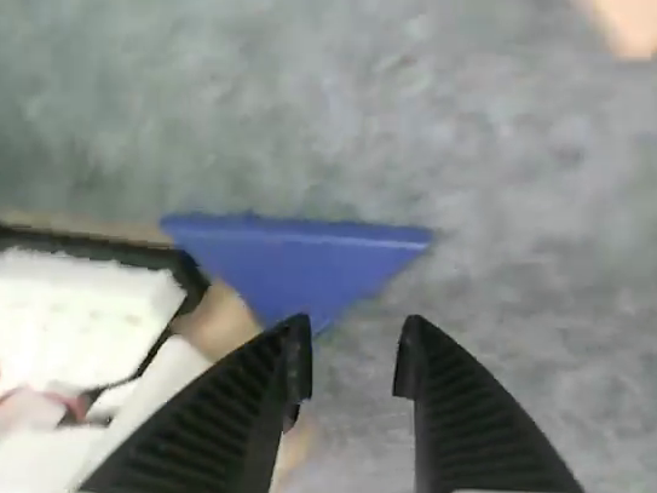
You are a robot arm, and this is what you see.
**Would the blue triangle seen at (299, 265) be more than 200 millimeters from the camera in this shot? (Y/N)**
N

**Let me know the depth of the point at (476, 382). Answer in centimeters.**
10.3 centimeters

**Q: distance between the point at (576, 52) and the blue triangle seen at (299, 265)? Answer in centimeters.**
8.0 centimeters

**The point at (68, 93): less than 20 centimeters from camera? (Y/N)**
Y

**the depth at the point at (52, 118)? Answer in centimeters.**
13.7 centimeters

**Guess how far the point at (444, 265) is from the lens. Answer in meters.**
0.136 meters

